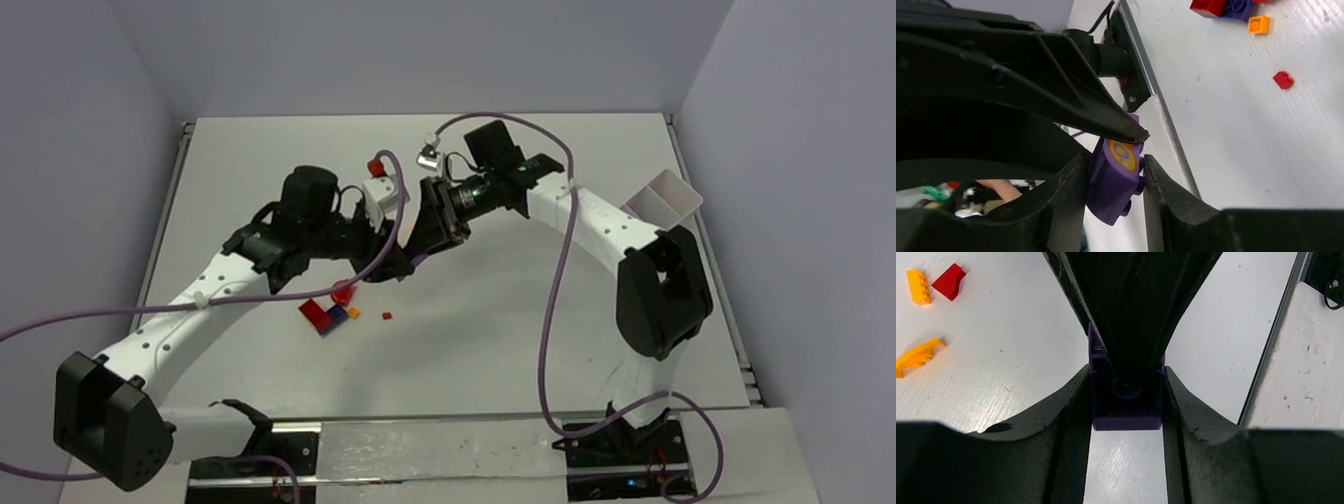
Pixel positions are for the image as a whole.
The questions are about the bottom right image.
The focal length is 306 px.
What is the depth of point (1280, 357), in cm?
39.6
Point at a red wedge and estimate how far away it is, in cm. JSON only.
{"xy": [950, 280], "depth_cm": 29.9}
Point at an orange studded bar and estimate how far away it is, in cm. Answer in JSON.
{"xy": [918, 286], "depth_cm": 29.0}
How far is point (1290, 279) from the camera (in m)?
0.427
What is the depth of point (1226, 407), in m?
0.370
